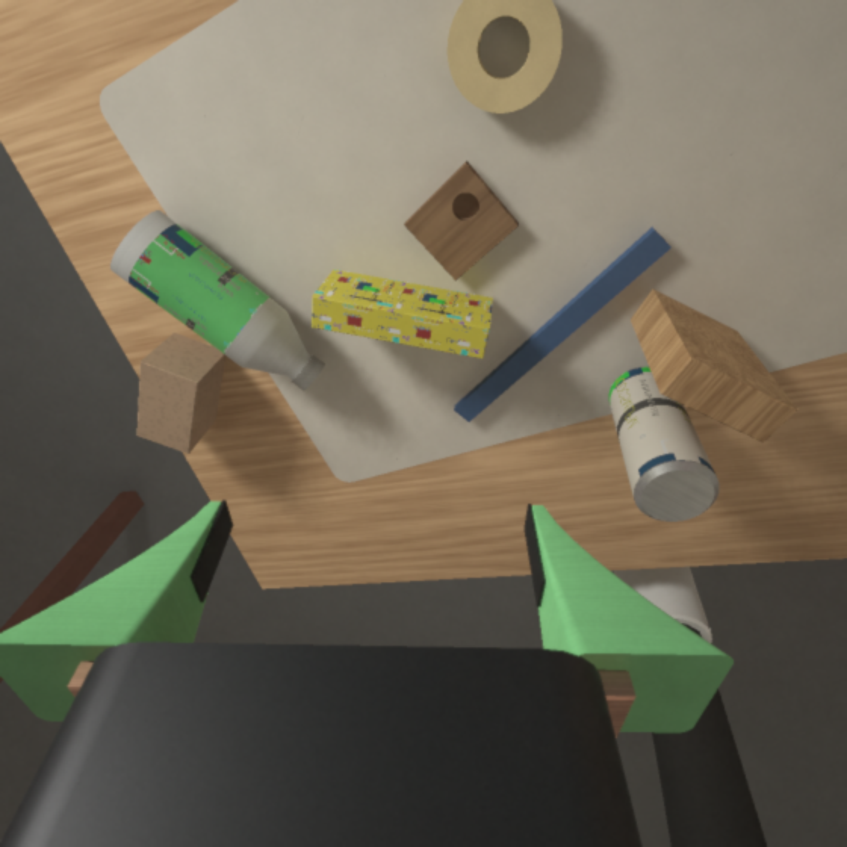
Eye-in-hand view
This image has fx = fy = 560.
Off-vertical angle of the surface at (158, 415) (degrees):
90
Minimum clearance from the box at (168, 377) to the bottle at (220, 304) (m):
0.028
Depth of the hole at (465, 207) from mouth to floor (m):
0.009
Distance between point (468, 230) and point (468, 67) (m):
0.102
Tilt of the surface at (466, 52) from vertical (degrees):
90
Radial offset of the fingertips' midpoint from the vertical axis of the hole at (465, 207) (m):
0.012
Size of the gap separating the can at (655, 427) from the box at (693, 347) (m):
0.024
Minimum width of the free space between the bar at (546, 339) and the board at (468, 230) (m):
0.073
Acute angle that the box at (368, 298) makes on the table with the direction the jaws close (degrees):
8
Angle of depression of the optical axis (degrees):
55
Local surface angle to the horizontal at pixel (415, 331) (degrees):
0
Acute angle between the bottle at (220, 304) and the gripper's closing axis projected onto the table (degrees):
41
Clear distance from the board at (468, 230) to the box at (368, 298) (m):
0.011
